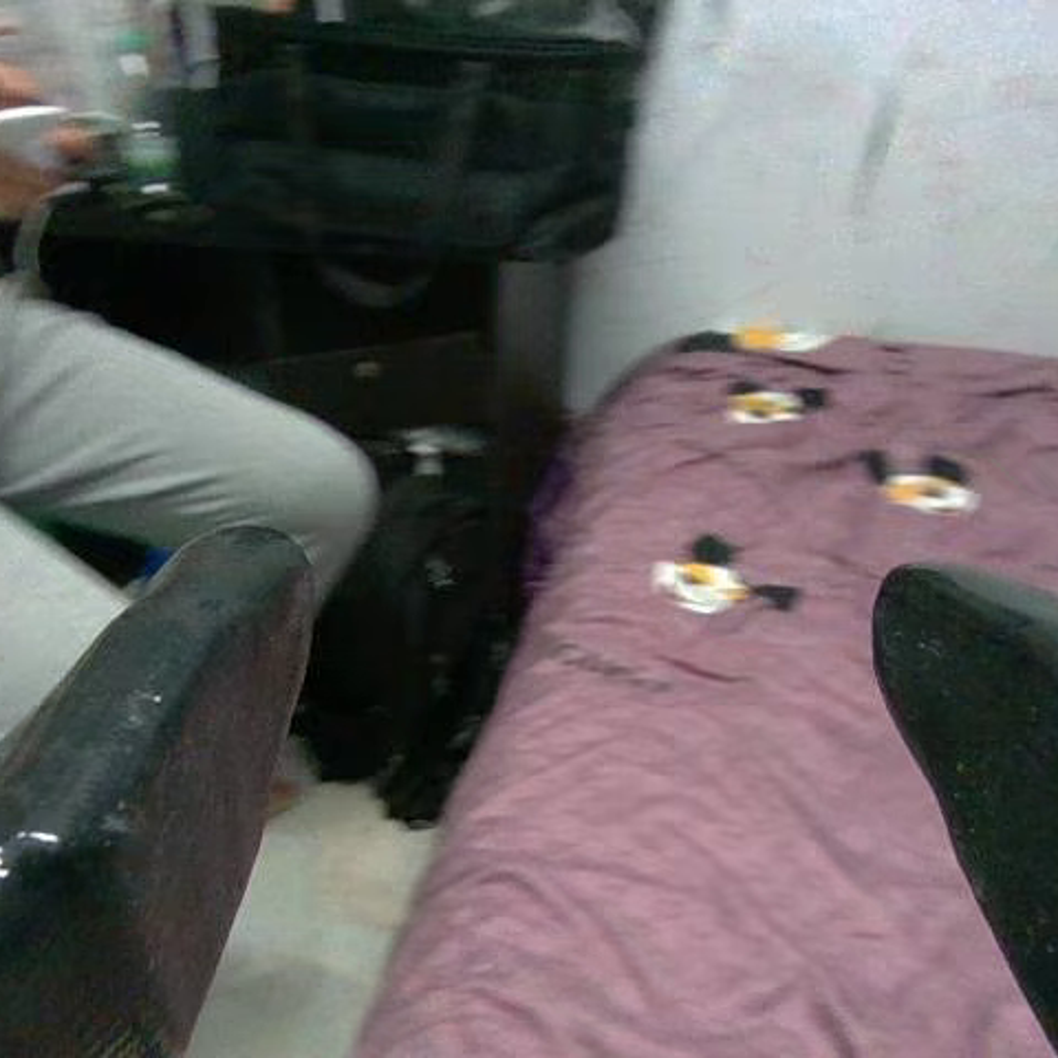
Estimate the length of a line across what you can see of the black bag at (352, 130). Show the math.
True span ≈ 51.9 cm
Endpoints: (179, 130), (629, 130)
Span in pixels = 629 − 179 = 450 px
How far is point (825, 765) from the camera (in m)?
0.62
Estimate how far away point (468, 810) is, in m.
0.60
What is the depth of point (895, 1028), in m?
0.46
